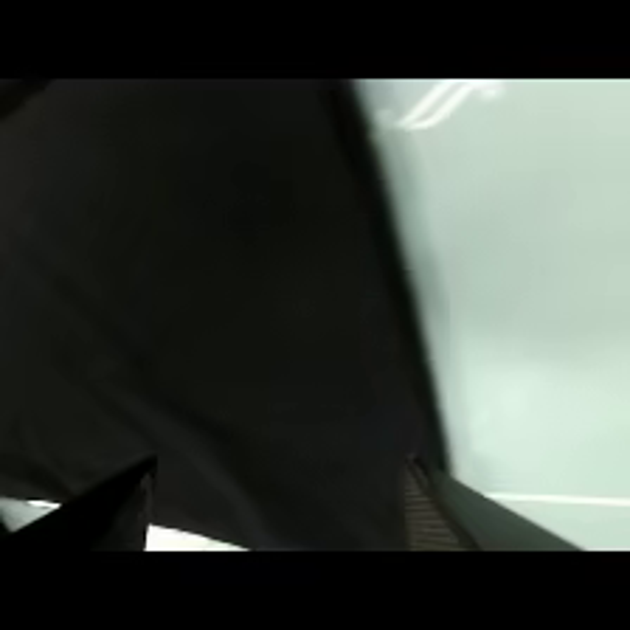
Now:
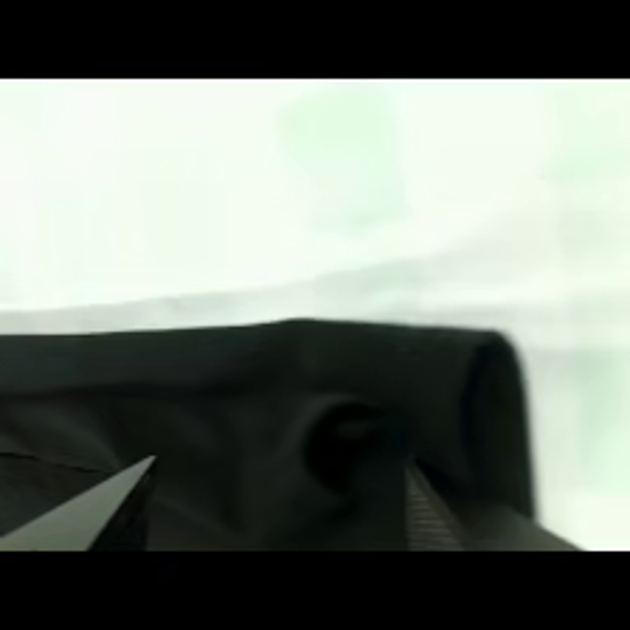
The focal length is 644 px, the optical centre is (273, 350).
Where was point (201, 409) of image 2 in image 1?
out of view
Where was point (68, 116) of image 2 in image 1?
out of view
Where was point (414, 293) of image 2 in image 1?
out of view
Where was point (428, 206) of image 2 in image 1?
out of view
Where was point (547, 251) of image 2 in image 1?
out of view
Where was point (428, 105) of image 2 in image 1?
out of view
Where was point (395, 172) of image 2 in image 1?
out of view
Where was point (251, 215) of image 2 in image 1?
out of view
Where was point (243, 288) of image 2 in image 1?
out of view
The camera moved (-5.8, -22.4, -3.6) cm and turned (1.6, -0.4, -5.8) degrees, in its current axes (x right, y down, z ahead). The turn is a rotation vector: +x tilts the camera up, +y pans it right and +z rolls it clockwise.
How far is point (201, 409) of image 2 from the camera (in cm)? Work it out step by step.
In image 1: out of view, so can't triangulate
Estimated depth ≈ 25.9 cm
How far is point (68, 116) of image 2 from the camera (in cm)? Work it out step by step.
In image 1: out of view, so can't triangulate
Estimated depth ≈ 28.5 cm
